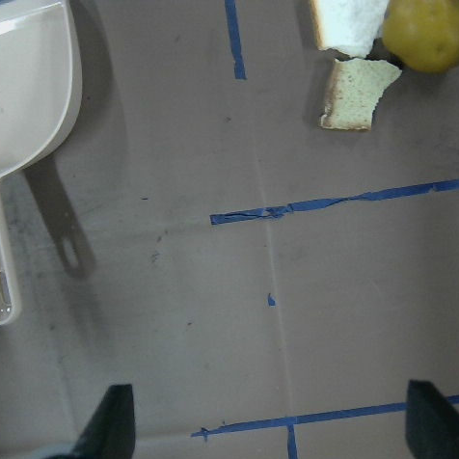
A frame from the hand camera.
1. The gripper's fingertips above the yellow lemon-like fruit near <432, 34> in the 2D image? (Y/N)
N.
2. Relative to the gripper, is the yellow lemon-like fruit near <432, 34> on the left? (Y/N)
N.
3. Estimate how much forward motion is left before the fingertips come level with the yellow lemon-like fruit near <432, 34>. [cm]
Along the gripper's pointing direction, the yellow lemon-like fruit near <432, 34> lies ahead of the fingertips by 24.9 cm.
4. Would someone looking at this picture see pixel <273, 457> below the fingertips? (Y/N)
Y.
